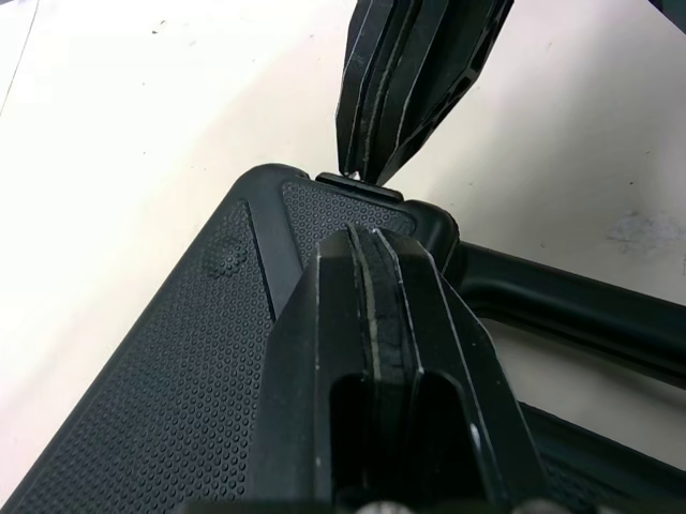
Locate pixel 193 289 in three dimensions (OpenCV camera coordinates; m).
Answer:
(-0.038, 0.009, 0.105)

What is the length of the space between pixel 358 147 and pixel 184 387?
7.4 centimetres

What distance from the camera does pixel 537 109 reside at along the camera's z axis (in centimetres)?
18.1

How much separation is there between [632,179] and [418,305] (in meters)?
0.14

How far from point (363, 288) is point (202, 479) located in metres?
0.05

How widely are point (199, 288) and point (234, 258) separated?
0.01 m

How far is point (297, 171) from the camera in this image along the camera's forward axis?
0.12 meters

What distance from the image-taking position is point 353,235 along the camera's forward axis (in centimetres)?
8.9

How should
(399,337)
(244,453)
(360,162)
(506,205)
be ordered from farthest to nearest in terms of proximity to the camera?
(506,205) > (360,162) > (244,453) > (399,337)

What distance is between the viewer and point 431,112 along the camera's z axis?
0.11 m

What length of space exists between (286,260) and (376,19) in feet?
0.21

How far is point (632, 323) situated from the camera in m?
0.10

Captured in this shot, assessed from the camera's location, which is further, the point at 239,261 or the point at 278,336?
the point at 239,261

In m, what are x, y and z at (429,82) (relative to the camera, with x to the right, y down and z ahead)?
(0.022, -0.044, 0.107)

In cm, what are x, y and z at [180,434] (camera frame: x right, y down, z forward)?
(-3.5, 3.9, 8.9)

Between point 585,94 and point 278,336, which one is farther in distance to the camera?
point 585,94

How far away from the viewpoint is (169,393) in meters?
0.10

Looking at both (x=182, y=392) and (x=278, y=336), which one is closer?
(x=278, y=336)

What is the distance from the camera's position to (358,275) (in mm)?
70

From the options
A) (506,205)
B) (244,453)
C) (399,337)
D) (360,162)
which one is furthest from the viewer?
(506,205)

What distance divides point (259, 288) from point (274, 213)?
0.02 metres

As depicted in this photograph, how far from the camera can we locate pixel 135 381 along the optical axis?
100mm

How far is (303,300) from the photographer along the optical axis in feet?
0.23
